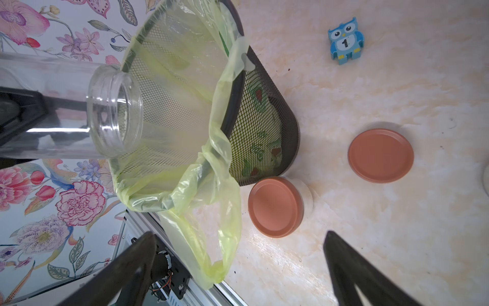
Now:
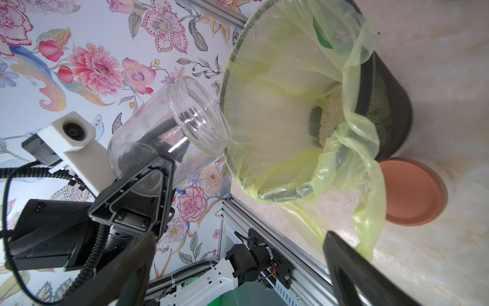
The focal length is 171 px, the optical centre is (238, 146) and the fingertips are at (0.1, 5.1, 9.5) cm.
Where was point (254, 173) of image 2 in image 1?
[141, 175]
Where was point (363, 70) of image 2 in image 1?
[233, 88]
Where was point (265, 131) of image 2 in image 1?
[173, 131]
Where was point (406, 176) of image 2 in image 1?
[280, 194]
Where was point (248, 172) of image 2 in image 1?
[134, 173]
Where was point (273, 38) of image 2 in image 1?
[186, 34]
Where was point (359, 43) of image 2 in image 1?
[233, 61]
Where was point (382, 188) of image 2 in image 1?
[238, 205]
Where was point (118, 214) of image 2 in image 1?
out of view
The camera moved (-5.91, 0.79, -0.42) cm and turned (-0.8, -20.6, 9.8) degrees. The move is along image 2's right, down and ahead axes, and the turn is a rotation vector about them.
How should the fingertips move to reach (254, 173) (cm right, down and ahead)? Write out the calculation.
In image 1: (141, 175)
Lens distortion: small
With the camera's turn undone = (141, 175) rotated by (0.8, 20.6, -9.8) degrees = (216, 179)
Parallax in x = 216 - 254 = -38 px
Pixels from centre = 216 - 238 = -22 px
Depth = (focal length · move right - pixels from centre · move ahead) / parallax = (171 · (-5.91) - (-22) · (-0.42)) / (-38) = (-1010.61 - 9.24) / (-38) = -1019.85 / (-38) = 26.8 cm
Right of the camera ≈ 2.5 cm
Down from the camera ≈ 3.9 cm
Offset = (right, down, depth) - fingertips = (2.5, 3.9, 26.8) - (0.1, 5.1, 9.5) = (2.4, -1.2, 17.3) cm
If I closed now, would that point be between the fingertips? no
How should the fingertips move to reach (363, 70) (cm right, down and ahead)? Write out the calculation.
In image 1: (233, 88)
Lens distortion: small
With the camera's turn undone = (233, 88) rotated by (0.8, 20.6, -9.8) degrees = (286, 79)
Parallax in x = 286 - 363 = -77 px
Pixels from centre = 286 - 238 = 48 px
Depth = (focal length · move right - pixels from centre · move ahead) / parallax = (171 · (-5.91) - 48 · (-0.42)) / (-77) = (-1010.61 - (-20.16)) / (-77) = -990.45 / (-77) = 12.9 cm
Right of the camera ≈ 9.4 cm
Down from the camera ≈ -5.3 cm
Offset = (right, down, depth) - fingertips = (9.4, -5.3, 12.9) - (0.1, 5.1, 9.5) = (9.3, -10.4, 3.4) cm
If I closed now, would that point be between the fingertips? no
